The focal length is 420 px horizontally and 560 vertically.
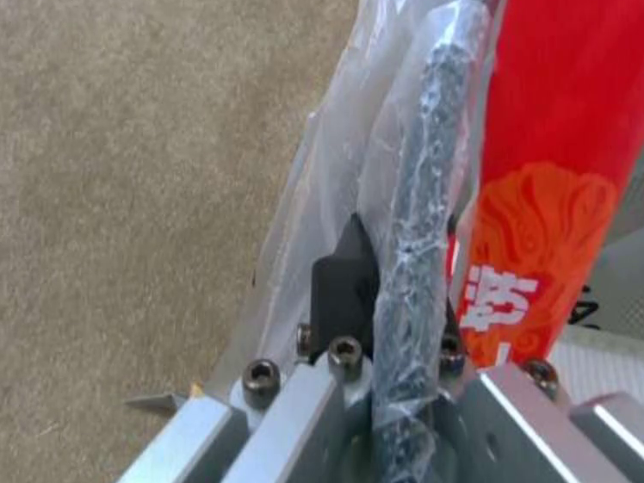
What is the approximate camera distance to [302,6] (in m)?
0.582

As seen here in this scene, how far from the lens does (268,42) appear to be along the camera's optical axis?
1.786ft

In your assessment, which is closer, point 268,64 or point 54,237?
point 54,237

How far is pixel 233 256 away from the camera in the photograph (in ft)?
1.444

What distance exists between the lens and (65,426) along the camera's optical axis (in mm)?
345

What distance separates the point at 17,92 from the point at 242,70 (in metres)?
0.233

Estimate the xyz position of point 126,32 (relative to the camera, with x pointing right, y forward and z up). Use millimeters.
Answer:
(-224, 484, 180)

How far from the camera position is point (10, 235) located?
0.379 meters

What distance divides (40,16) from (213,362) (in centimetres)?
34.4

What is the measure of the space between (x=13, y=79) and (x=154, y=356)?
26.1 centimetres

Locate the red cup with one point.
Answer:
(578, 110)

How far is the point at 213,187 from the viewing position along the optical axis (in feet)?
1.503

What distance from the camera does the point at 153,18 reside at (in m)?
0.502

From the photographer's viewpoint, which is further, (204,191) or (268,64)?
(268,64)

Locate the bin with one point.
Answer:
[416,224]

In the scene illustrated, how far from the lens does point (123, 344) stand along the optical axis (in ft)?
1.246

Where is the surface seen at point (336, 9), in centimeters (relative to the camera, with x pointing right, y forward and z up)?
(2.1, 60.0, 24.8)

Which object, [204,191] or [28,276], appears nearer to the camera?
[28,276]

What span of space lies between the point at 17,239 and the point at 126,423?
161mm
